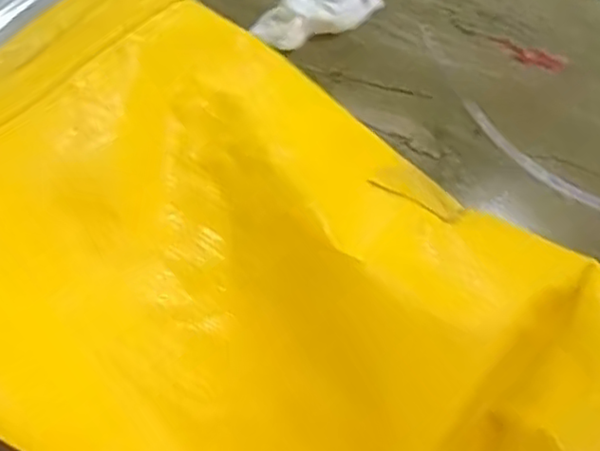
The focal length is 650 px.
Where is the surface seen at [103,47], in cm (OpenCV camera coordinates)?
(-12.2, -11.0, 40.3)

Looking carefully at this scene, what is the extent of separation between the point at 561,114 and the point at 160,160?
1.130ft

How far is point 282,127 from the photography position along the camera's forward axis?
0.432m

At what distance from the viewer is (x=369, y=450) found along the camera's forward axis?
358 mm

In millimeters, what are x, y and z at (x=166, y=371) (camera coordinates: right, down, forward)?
(-72, 78, 355)

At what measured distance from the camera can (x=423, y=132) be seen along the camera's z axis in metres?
0.537

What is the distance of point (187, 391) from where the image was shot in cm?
35.6

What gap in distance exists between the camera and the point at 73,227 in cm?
35.1

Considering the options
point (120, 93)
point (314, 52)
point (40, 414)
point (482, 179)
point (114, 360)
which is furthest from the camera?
point (314, 52)

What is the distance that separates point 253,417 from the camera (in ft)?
1.188

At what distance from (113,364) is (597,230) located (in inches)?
14.47

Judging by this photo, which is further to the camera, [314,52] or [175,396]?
[314,52]

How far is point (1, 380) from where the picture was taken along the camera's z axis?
30.1cm

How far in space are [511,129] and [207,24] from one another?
0.858 feet

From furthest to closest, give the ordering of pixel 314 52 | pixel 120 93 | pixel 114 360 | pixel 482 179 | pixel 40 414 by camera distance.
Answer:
pixel 314 52 > pixel 482 179 > pixel 120 93 > pixel 114 360 > pixel 40 414

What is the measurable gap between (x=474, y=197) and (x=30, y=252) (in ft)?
1.068

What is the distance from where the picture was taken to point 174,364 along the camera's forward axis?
35.8 centimetres

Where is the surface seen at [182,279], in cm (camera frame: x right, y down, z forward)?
(-6.7, 3.1, 37.8)

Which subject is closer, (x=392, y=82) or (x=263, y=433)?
(x=263, y=433)

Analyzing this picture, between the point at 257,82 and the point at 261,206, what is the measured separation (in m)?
0.097

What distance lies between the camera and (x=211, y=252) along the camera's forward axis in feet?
1.280

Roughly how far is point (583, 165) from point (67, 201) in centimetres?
39.7
